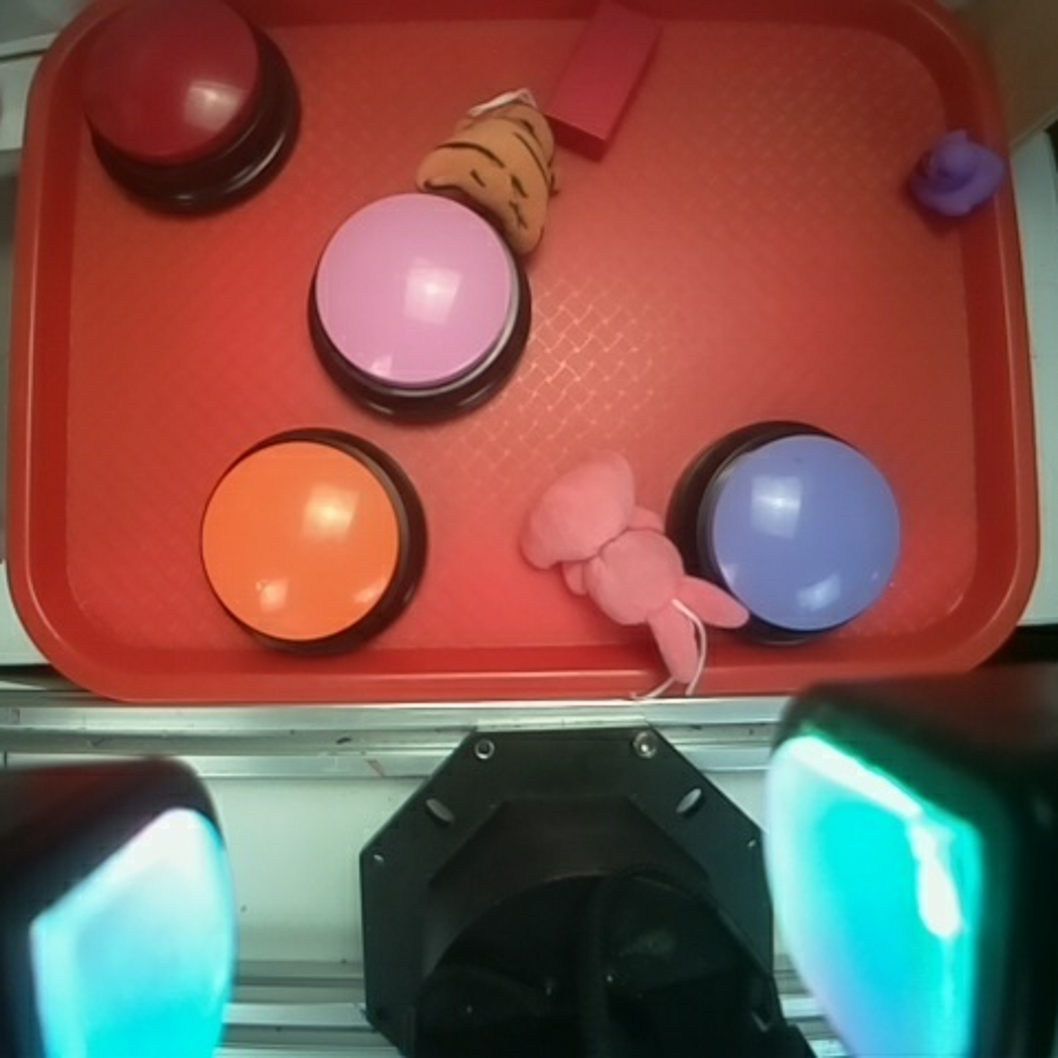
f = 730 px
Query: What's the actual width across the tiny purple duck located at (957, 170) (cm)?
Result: about 3.3 centimetres
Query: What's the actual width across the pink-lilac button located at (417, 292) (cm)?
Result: about 7.5 centimetres
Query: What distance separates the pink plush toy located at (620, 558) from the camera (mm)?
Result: about 268 millimetres
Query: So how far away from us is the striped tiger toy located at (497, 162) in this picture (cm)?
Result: about 26.9 centimetres
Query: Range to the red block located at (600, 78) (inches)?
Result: about 11.5 inches
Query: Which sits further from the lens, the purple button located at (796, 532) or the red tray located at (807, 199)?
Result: the red tray
